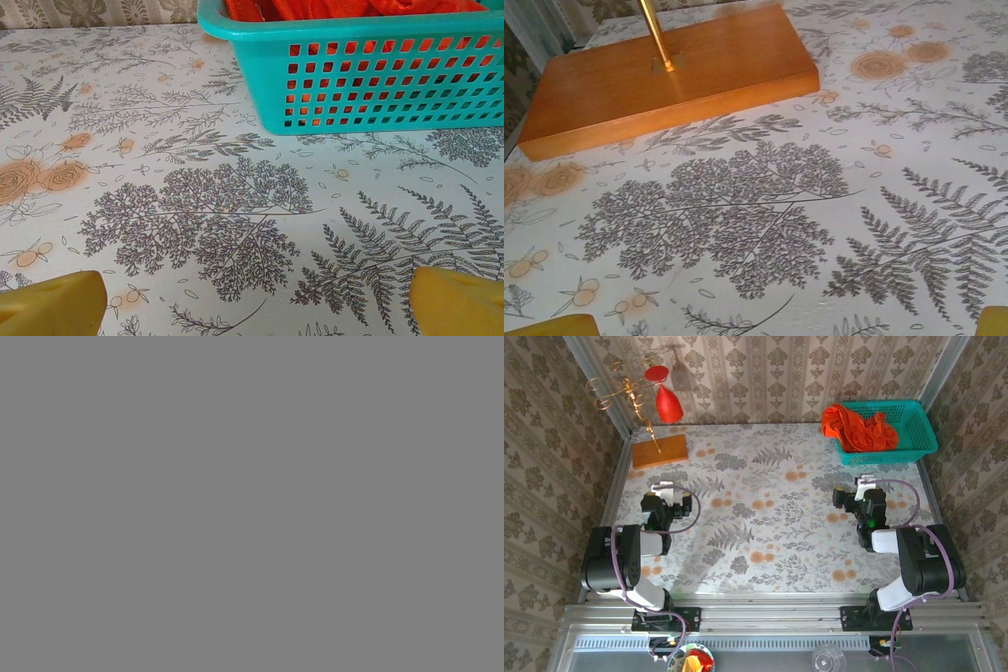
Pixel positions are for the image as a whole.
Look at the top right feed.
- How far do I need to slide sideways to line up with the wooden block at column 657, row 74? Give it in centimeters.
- Left 9.6 cm.
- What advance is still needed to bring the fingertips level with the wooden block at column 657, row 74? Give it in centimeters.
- 23.0 cm.
